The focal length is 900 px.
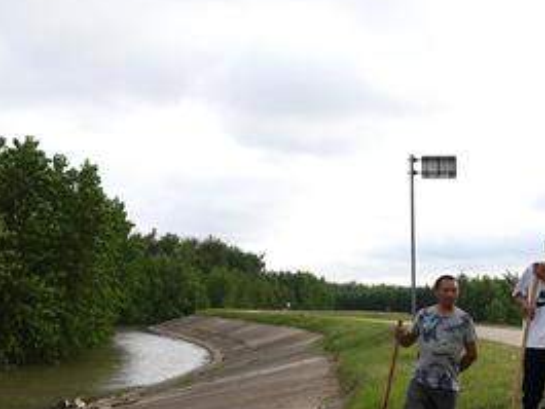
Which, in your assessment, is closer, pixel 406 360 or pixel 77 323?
pixel 406 360

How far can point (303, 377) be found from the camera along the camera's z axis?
21.7 metres

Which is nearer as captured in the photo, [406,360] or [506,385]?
[506,385]

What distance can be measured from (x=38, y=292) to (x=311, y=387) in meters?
20.7

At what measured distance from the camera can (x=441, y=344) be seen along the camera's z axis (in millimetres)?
6972

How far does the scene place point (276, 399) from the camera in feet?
57.0

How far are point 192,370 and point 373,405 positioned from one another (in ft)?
84.9

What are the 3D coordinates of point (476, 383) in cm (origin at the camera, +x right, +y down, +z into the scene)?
(285, 251, 1232)

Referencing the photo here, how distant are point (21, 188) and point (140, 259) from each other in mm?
39738

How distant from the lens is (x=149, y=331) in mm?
77866

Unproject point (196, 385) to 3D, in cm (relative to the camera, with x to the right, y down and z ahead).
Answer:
(-214, 519, 2597)

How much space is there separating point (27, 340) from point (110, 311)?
8.89 meters

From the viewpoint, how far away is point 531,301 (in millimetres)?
7068

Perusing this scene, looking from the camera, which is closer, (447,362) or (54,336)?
(447,362)

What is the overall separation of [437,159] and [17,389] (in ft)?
49.1

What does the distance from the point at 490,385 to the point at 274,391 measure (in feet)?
26.6

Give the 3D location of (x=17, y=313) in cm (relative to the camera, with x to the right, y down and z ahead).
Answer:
(-1000, 432, 3654)

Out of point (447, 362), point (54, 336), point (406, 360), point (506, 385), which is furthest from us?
point (54, 336)

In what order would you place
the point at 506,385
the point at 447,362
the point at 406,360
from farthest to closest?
the point at 406,360 → the point at 506,385 → the point at 447,362

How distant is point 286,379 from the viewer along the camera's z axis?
2200 centimetres

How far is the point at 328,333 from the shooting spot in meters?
38.7

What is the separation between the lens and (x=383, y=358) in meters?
20.0

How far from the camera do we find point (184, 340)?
64.8 m
